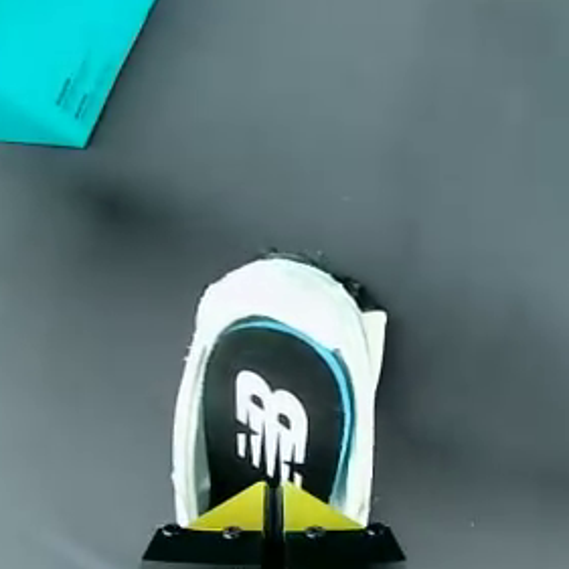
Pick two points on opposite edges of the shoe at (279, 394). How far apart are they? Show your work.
Real span: about 7.6 cm
Opposite edges: (181, 386), (372, 402)
Apparent span = sqrt((372 - 181)^2 + (402 - 386)^2) = 192 px
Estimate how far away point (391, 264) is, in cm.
23.3
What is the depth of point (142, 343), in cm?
25.6
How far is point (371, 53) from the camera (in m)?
0.231
